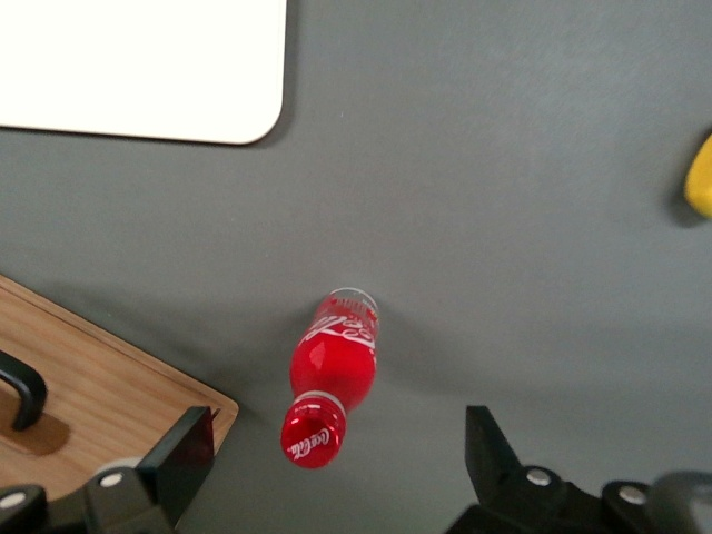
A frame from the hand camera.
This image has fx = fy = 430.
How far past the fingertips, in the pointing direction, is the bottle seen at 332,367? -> 8.2 centimetres
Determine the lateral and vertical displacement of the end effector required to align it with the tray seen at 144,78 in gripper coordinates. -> 16.2 centimetres to the left, 17.7 centimetres up
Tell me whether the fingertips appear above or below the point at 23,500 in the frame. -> above
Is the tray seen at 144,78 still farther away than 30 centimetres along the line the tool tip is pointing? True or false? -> false
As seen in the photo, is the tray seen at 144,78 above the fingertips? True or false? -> true
